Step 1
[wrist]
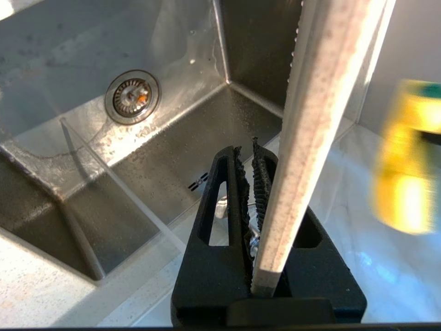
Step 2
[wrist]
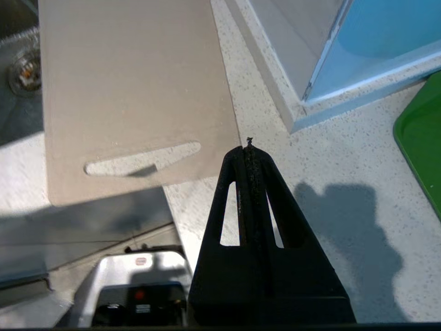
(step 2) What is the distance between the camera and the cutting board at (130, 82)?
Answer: 399 mm
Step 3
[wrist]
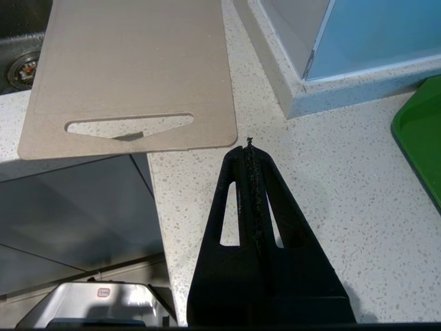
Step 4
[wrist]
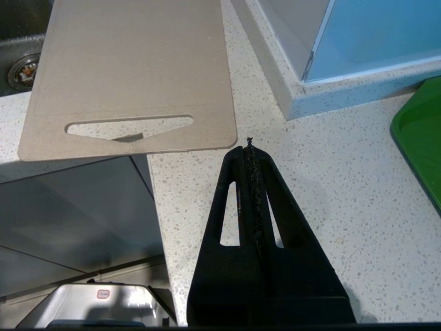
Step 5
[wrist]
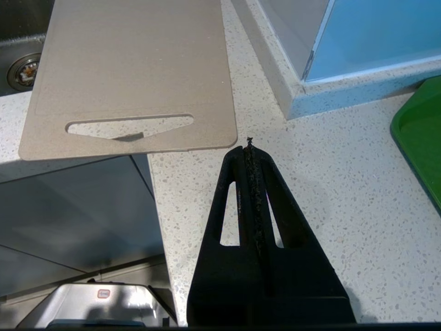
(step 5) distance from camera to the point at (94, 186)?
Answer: 460 mm
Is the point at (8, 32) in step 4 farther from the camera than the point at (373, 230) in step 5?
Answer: yes
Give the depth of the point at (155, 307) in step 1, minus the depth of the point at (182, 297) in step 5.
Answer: 305 mm
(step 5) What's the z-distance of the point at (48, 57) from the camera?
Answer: 397 mm
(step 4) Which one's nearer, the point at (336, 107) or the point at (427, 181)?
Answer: the point at (427, 181)
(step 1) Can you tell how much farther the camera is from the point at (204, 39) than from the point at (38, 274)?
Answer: 241 mm
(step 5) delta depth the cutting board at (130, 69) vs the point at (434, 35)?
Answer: 73 mm
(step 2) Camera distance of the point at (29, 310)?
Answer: 1056 mm
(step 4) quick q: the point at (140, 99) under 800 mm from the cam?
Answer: yes
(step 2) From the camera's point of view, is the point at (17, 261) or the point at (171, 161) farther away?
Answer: the point at (17, 261)
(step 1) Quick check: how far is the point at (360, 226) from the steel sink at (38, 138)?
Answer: 672 mm
